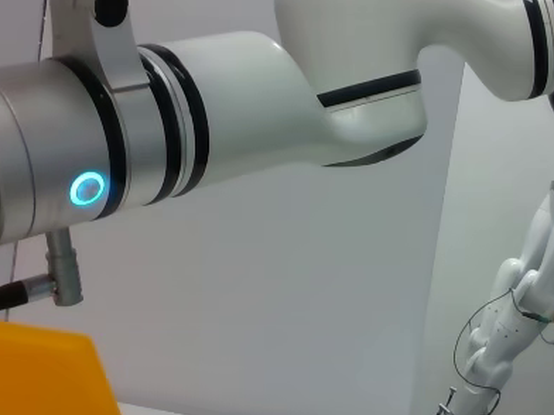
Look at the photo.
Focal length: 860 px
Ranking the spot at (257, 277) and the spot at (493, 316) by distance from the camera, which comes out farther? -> the spot at (493, 316)
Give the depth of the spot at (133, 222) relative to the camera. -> 84.3 cm
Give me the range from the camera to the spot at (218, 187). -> 83.2 cm
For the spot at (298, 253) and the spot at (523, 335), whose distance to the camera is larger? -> the spot at (523, 335)
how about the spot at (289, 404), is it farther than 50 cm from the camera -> yes
